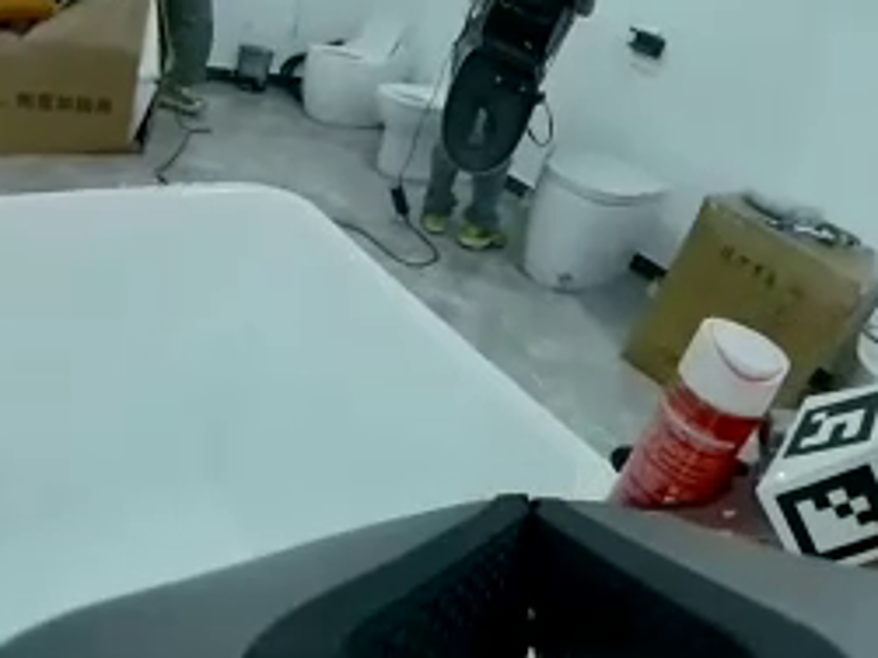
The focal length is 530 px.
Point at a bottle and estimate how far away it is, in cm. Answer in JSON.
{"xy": [732, 376], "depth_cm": 27.9}
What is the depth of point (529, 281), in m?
2.024
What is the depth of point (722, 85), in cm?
208.2
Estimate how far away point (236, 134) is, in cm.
224.3
